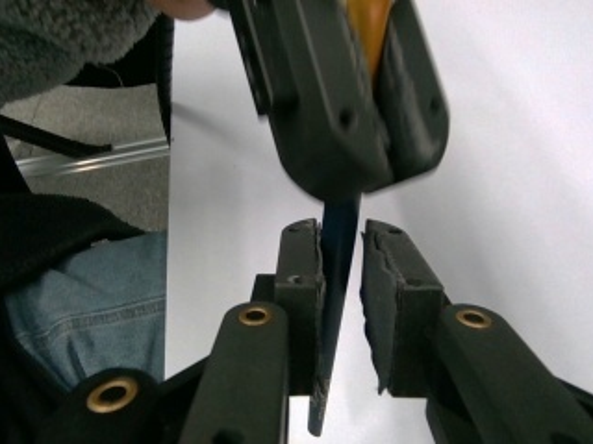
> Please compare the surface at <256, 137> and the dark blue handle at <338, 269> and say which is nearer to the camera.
The dark blue handle at <338, 269>.
